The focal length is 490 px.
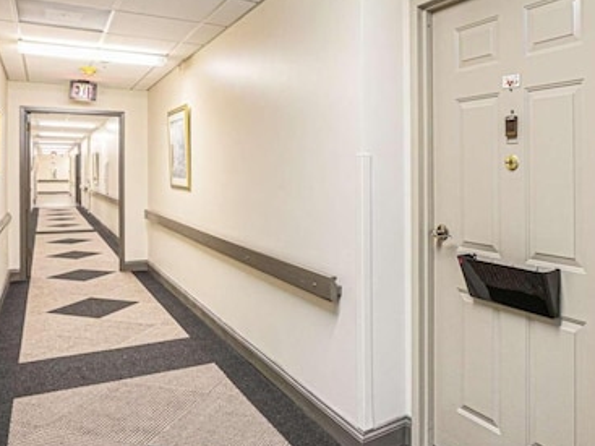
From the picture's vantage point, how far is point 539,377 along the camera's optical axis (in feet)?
6.70

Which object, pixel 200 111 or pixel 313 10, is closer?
pixel 313 10

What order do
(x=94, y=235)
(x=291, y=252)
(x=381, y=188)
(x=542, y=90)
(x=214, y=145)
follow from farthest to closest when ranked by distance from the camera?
(x=94, y=235) → (x=214, y=145) → (x=291, y=252) → (x=381, y=188) → (x=542, y=90)

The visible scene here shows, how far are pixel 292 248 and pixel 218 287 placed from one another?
158 centimetres

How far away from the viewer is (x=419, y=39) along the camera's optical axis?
2.39 meters

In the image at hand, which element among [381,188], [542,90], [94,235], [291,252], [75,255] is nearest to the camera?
[542,90]

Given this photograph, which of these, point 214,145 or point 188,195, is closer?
point 214,145

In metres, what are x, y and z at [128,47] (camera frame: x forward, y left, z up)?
(4.71, 1.61, 1.69)

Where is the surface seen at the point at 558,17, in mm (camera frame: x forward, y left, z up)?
(1811, -1029, 810)

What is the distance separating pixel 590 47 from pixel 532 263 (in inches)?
34.5

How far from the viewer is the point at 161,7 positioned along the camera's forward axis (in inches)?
139

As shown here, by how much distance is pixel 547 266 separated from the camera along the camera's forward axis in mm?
1957

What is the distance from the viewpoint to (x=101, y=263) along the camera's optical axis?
25.9 ft

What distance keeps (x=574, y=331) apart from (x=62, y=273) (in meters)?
6.84

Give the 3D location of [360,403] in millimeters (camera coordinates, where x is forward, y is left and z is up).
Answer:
(2541, -324, -892)

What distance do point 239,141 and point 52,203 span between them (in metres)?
19.4

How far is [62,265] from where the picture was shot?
7.78 m

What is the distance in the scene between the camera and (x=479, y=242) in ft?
7.37

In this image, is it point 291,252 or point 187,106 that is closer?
point 291,252

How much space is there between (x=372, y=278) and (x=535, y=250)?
80 cm

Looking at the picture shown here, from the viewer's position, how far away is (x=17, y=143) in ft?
21.3

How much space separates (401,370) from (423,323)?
0.30m

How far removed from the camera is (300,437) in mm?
2768
